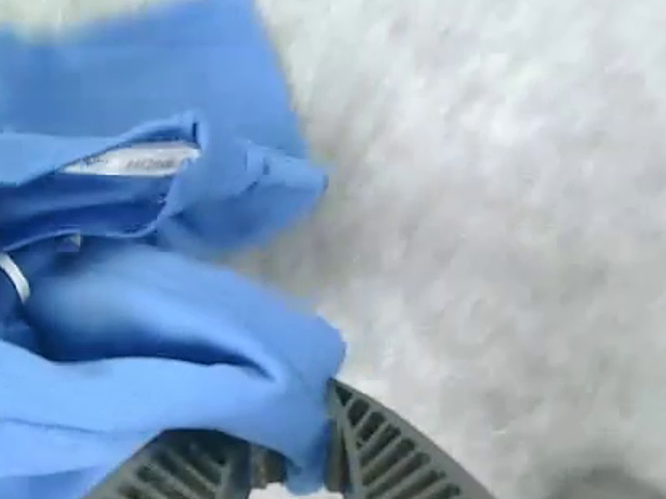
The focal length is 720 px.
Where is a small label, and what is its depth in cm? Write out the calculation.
Pixel: (142, 158)
Edges: (71, 164), (196, 157)
Size in the image = sqrt((196 - 71)^2 + (164 - 157)^2) = 125 px
Real size ≈ 2.8 cm
Depth = focal length * real size / size in the image = 720 * 2.8 / 125 = 16.1 cm
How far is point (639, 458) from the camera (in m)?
0.300
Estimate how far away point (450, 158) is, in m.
0.291
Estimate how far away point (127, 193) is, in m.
0.168
